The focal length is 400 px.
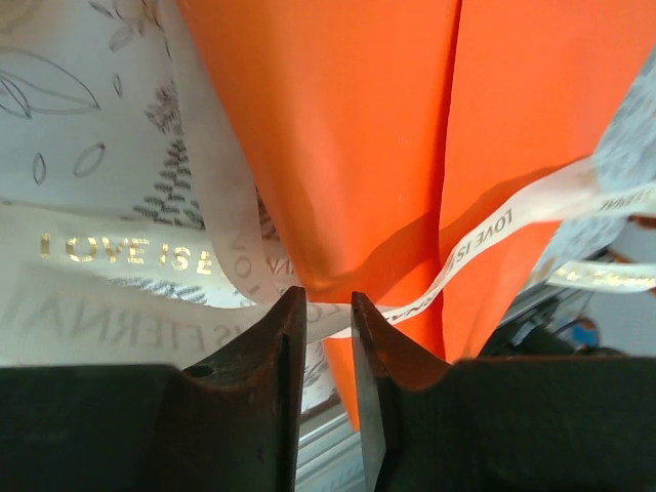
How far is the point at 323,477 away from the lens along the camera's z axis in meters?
0.378

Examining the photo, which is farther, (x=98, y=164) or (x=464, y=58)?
(x=464, y=58)

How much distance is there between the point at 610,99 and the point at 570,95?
49mm

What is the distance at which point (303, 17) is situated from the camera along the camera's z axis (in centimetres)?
11.8

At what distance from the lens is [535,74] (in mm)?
188

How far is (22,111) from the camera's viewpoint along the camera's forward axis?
4.26 inches

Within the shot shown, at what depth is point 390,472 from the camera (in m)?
0.073

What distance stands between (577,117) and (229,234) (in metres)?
0.206

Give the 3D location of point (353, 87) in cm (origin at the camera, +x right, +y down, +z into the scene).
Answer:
(1.0, -5.5, 13.8)

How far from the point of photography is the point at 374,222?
171 mm

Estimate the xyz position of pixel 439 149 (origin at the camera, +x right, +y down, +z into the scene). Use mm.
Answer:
(51, -43, 176)

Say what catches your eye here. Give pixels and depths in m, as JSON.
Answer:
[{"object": "ribbon", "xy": [483, 230], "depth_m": 0.215}, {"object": "bright orange folded paper cone", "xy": [349, 142], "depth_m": 0.146}]

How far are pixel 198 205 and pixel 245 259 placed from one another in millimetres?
34

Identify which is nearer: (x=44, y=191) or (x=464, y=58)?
(x=44, y=191)

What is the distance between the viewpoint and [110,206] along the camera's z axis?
0.444ft

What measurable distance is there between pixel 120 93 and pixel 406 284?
0.146 metres

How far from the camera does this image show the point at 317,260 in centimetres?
15.8

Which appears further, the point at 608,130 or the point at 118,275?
the point at 608,130
